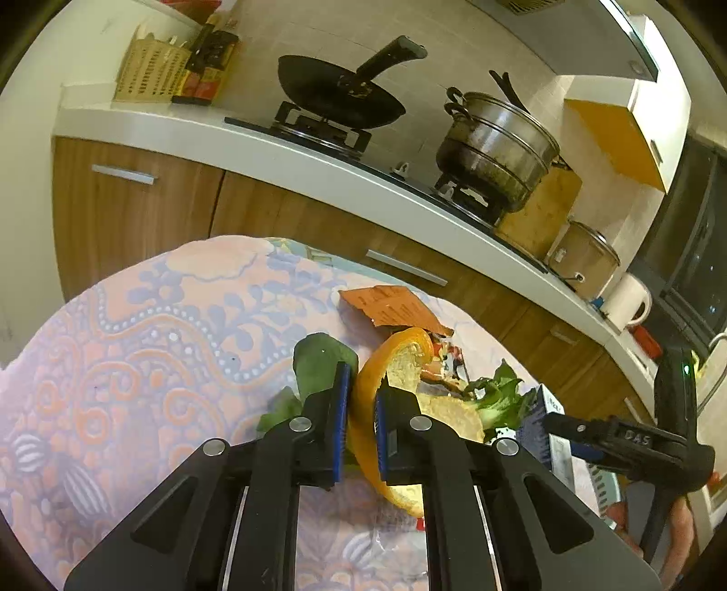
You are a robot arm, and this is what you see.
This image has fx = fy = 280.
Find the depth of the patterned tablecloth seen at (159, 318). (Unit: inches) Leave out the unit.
6.2
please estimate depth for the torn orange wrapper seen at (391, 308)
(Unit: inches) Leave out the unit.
10.2
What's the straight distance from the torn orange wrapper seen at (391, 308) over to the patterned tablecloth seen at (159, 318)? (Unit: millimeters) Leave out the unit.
198
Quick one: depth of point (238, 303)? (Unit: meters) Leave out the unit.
0.209
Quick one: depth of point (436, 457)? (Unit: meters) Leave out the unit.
0.064
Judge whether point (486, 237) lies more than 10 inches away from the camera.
yes
